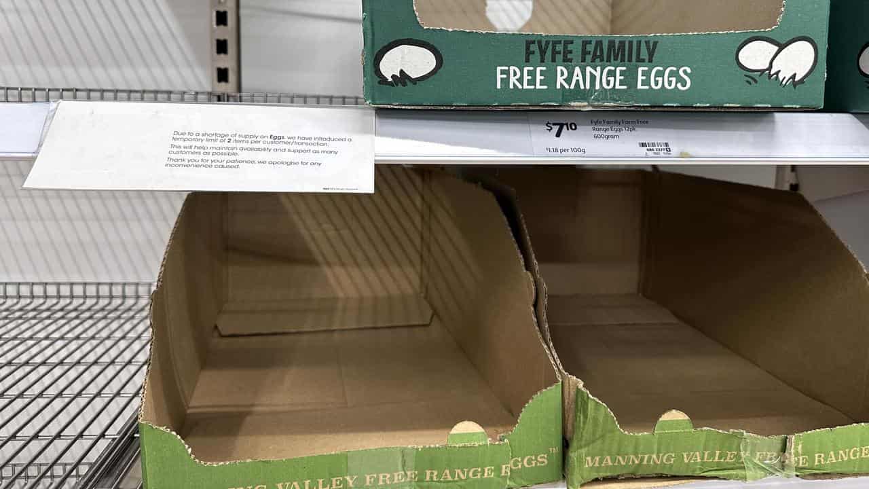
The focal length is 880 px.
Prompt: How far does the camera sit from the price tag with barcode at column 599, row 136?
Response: The camera is separated from the price tag with barcode at column 599, row 136 by 60.3 centimeters.

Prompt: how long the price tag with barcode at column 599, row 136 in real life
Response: The real-world length of the price tag with barcode at column 599, row 136 comes to approximately 9.7 centimeters.

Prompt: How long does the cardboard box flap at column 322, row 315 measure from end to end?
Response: At full length, the cardboard box flap at column 322, row 315 measures close to 23.4 centimeters.

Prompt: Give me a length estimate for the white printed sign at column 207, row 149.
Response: Judging from the image, the white printed sign at column 207, row 149 is about 20.7 centimeters long.

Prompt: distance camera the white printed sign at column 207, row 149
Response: The range from the camera to the white printed sign at column 207, row 149 is 55.4 centimeters.

